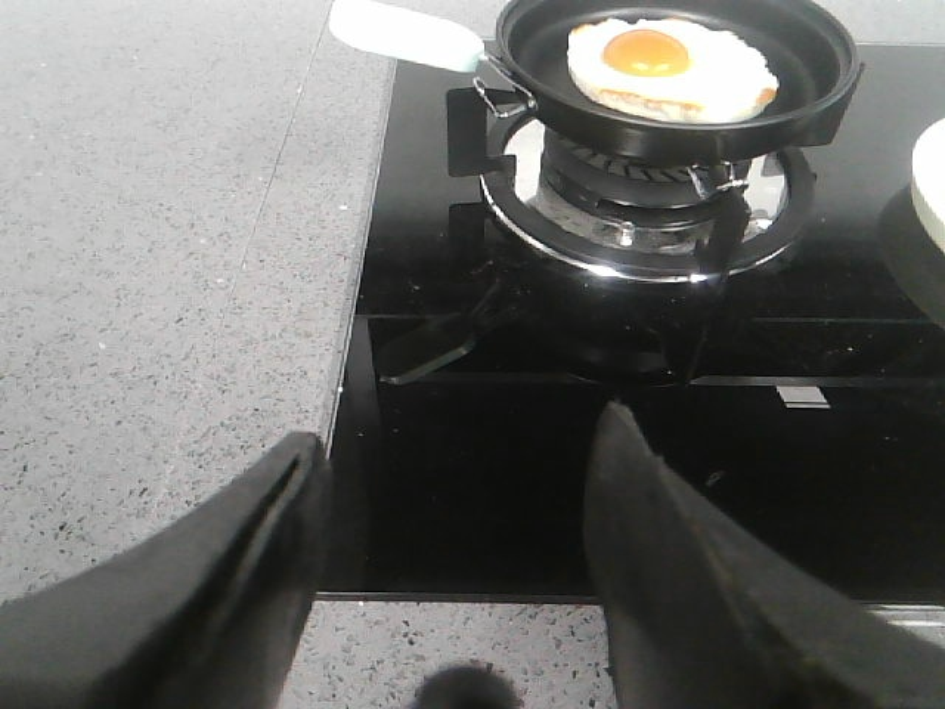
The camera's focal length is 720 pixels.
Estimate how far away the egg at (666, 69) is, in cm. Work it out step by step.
True size ≈ 9.6 cm
Edges: (568, 64), (774, 76)
Size in the image = √((774 - 568)² + (76 - 64)²) = 206 px
Depth = focal length · true size / size in the image = 720 · 9.6 / 206 = 33.6 cm
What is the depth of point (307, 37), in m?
0.540
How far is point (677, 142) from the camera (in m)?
0.293
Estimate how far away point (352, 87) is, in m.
0.488
